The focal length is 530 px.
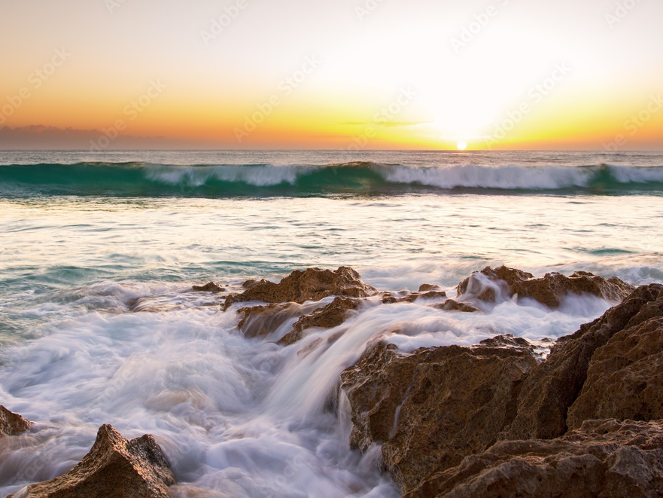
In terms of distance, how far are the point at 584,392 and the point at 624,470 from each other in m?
0.74

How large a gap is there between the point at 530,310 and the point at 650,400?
218 centimetres

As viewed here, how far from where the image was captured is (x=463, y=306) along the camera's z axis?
13.7 ft

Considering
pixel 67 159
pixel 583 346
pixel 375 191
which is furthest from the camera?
pixel 67 159

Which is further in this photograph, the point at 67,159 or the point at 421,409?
the point at 67,159

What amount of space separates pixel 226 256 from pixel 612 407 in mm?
6672

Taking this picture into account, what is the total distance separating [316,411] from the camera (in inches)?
131

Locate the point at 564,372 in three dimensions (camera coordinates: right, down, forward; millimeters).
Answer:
(1053, 559, 2412)

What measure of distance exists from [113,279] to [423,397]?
525 centimetres

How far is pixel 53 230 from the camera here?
34.1ft

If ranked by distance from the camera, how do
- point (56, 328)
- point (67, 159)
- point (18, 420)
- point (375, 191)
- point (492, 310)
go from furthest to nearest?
point (67, 159)
point (375, 191)
point (56, 328)
point (492, 310)
point (18, 420)

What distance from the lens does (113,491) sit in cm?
218

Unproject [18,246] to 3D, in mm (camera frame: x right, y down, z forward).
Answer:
(-5187, -38, 8636)

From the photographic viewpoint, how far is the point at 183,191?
2291 centimetres

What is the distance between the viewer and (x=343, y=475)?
2748 millimetres

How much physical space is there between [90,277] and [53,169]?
816 inches

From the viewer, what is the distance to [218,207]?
16012mm

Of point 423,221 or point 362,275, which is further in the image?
point 423,221

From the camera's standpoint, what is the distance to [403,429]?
2.64m

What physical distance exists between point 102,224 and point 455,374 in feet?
35.0

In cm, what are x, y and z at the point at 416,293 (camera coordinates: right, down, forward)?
(78, 41, 483)

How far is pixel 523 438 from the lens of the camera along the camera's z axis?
2.25 m

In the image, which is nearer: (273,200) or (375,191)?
(273,200)
